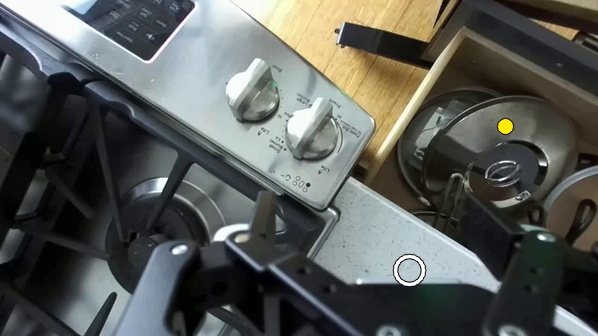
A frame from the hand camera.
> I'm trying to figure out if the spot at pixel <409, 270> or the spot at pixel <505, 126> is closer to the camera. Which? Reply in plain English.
Closer: the spot at pixel <409, 270>
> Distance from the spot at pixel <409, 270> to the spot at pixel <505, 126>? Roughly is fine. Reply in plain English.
47 centimetres
